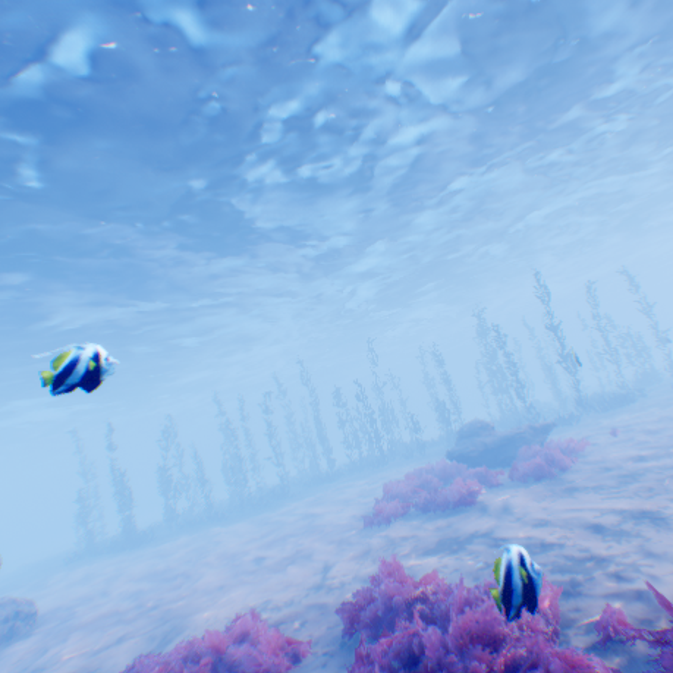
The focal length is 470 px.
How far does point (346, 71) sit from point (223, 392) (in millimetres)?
58104

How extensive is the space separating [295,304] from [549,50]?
944 inches

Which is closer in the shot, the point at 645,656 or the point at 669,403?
the point at 645,656

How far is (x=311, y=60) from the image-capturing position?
13.0 m

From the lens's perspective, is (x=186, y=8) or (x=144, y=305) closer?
(x=186, y=8)

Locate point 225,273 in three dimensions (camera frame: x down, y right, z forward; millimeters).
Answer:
(-3492, -5954, 26204)

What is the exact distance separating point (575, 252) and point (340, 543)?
134 feet

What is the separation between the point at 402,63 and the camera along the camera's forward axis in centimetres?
1386

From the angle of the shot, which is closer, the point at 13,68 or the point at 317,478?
the point at 13,68

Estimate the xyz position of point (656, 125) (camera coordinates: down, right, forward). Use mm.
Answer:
(-10567, 15995, 21773)

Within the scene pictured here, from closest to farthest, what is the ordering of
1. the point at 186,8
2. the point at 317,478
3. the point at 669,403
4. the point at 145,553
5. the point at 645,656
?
the point at 645,656 → the point at 186,8 → the point at 669,403 → the point at 145,553 → the point at 317,478

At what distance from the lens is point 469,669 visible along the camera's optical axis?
4.32 meters

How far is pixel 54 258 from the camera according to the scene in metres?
20.2

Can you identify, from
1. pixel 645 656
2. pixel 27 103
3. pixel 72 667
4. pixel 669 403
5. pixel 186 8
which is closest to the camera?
pixel 645 656

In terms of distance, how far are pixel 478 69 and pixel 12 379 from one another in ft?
117

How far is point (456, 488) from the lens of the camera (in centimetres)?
1228

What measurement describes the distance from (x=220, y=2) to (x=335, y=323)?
34.8 metres

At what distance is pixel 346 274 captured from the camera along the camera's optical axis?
31845 millimetres

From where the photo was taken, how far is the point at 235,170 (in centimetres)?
1720

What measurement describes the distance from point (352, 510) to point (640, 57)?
64.8ft

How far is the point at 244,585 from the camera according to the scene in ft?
37.7

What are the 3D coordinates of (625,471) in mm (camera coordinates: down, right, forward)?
(3156, 6804, 10522)

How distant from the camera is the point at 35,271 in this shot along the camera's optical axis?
20.9 m
